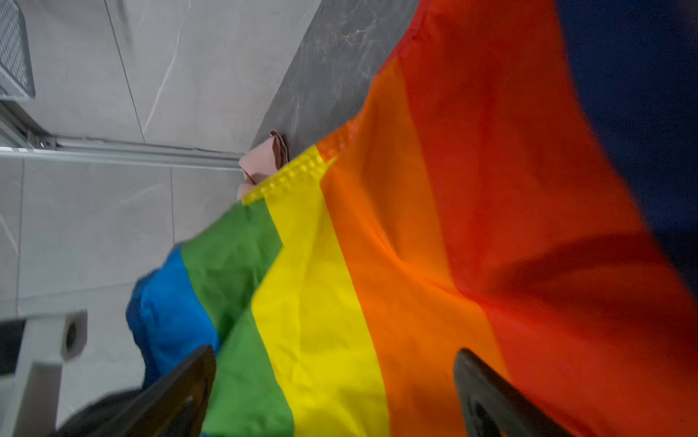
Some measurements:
Depth order question: does the spot at (206, 353) come after the spot at (354, 47) going away from the camera?
No.
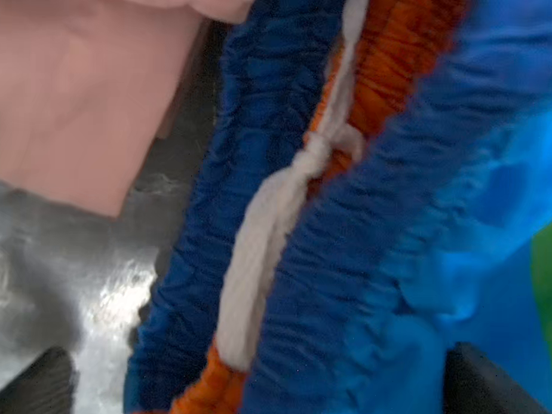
Depth order question: does the spot at (14, 322) come after the spot at (305, 51) going away from the camera?
Yes.
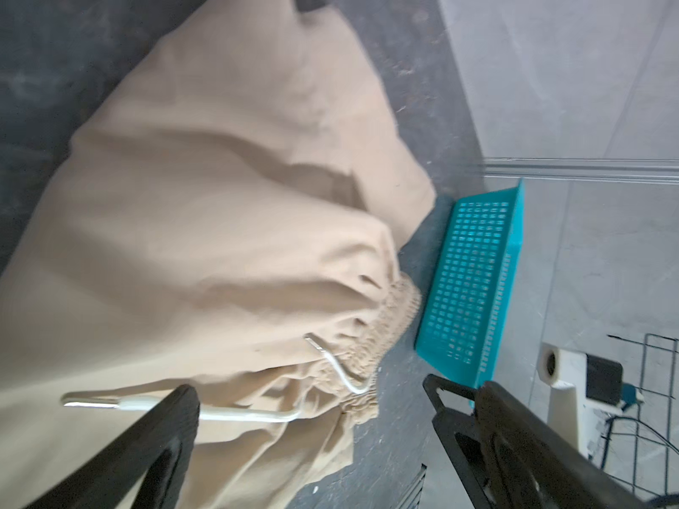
Depth order question: does the spot at (577, 49) come after the spot at (284, 452) going away from the camera?
Yes.
